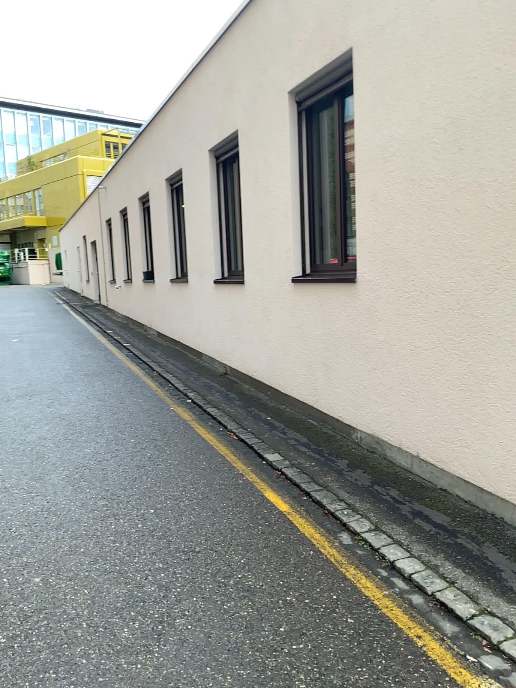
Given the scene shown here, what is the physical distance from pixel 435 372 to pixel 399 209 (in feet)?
3.73

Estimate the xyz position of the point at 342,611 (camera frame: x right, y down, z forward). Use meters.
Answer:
(0.38, 1.20, 2.70)

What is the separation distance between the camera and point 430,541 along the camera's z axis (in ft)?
10.8

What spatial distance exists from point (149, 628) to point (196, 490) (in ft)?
5.05

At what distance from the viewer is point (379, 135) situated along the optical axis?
4224 mm

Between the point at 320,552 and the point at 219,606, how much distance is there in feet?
2.39

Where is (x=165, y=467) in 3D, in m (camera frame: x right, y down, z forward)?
(-0.69, 0.93, 4.51)

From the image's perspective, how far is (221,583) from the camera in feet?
9.60

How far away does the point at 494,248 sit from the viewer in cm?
328

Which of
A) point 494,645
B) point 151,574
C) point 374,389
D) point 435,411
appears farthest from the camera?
point 374,389

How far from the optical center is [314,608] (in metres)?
2.72

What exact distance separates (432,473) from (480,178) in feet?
6.32

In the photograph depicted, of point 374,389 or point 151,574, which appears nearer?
point 151,574

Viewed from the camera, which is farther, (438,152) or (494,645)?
(438,152)

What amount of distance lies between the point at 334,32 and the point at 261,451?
3505 millimetres

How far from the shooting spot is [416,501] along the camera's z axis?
3.73 meters

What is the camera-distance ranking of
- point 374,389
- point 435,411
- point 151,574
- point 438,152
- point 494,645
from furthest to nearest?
point 374,389, point 435,411, point 438,152, point 151,574, point 494,645

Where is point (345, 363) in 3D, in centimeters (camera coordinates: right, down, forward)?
(73, 16, 496)

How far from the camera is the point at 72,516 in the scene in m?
3.63

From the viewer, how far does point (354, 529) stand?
3.49m

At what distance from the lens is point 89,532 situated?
3.43m

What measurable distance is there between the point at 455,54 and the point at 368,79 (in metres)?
1.00

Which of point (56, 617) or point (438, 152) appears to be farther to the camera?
point (438, 152)
